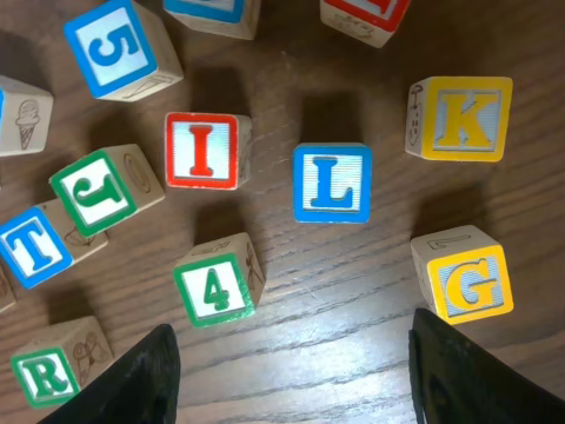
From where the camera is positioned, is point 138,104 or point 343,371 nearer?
point 138,104

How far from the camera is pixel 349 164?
14.7 centimetres

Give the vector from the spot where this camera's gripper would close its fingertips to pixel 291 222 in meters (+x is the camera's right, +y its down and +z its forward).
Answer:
(0.004, -0.030, 0.091)

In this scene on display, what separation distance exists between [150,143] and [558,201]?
192 mm

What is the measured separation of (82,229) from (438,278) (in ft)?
0.495

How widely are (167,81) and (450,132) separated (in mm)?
119

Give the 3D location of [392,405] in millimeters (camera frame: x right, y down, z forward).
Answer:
(59, 103, 203)

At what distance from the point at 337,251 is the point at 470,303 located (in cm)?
6.2

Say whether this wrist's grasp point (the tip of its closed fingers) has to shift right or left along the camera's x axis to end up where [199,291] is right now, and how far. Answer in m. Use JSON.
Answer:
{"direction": "left", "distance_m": 0.036}

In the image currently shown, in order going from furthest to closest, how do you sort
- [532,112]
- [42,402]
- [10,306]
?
[10,306], [42,402], [532,112]

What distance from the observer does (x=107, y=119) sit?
18.3cm

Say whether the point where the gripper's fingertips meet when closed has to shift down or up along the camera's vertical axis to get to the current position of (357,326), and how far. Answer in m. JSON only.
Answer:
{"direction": "down", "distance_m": 0.024}

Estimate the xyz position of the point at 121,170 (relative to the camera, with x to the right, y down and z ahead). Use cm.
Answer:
(-6.8, -1.8, 16.1)

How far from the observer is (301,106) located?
173 millimetres

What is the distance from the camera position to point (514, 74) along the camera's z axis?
16.2cm

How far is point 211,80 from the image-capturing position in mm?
175

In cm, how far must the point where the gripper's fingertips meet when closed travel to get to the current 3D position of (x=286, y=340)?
11.1

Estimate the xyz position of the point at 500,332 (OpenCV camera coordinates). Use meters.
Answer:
(0.108, 0.060, 0.188)

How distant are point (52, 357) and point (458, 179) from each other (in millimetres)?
208

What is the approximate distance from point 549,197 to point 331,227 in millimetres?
99

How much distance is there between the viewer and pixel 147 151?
0.185m

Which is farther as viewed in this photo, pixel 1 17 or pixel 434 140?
pixel 1 17

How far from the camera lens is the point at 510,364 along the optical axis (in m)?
0.191

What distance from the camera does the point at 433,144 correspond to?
5.58 inches

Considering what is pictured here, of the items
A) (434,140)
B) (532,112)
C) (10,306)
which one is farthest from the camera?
(10,306)

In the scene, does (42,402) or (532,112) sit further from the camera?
(42,402)

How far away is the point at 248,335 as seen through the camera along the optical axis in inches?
7.95
